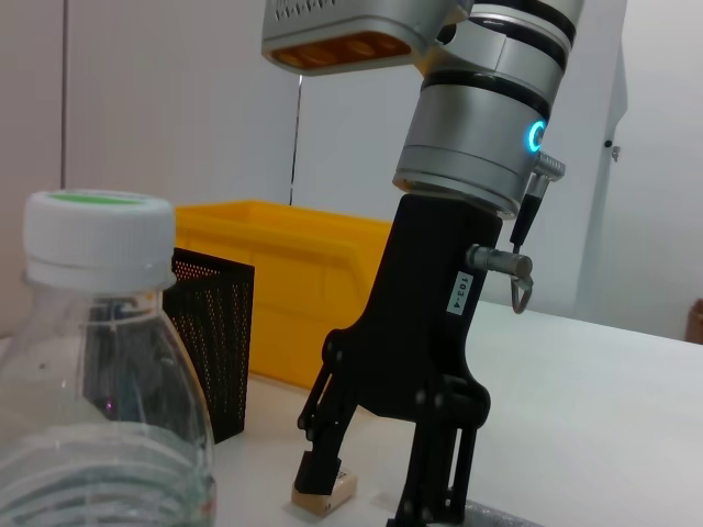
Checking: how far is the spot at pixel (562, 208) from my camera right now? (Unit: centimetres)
83.5
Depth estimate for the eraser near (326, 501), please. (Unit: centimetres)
34.9
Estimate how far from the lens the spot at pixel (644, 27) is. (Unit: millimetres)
2315
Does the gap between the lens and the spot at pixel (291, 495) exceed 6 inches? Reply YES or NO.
YES
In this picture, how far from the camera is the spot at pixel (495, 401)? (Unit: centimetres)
53.2
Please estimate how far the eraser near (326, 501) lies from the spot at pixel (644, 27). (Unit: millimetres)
2415
